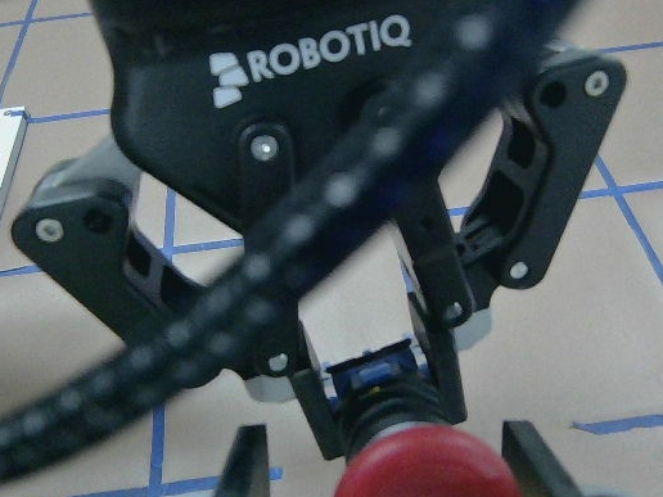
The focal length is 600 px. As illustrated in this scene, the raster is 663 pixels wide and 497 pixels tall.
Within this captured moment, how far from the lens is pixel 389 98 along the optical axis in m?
0.116

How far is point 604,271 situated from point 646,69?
33.7 cm

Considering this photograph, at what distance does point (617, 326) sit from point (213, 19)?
1.741 ft

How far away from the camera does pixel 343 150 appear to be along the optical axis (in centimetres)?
12.3

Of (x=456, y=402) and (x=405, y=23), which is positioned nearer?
(x=405, y=23)

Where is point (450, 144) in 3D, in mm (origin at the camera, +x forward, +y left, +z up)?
(114, -23, 20)

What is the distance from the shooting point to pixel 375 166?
0.120 m

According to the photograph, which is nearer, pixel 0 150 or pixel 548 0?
pixel 548 0

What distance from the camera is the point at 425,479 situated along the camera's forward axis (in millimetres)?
118

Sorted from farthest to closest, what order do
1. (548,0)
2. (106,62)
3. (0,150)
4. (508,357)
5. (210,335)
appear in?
(106,62), (0,150), (508,357), (210,335), (548,0)

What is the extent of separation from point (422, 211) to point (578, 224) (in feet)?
1.726

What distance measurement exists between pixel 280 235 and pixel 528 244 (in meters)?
0.066

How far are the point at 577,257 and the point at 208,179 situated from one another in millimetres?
534

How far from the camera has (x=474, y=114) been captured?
105 mm

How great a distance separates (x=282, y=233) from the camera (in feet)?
0.420

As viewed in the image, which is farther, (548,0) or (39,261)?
(39,261)

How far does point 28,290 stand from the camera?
0.603 meters

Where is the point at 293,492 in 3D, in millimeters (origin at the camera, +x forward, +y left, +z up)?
(471, 30, -191)

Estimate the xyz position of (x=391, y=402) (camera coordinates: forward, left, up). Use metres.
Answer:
(0.152, -0.015, -0.039)

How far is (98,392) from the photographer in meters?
0.107

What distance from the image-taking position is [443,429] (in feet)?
0.400

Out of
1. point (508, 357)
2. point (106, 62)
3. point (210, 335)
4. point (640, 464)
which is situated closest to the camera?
point (210, 335)

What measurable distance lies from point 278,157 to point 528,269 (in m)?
0.076
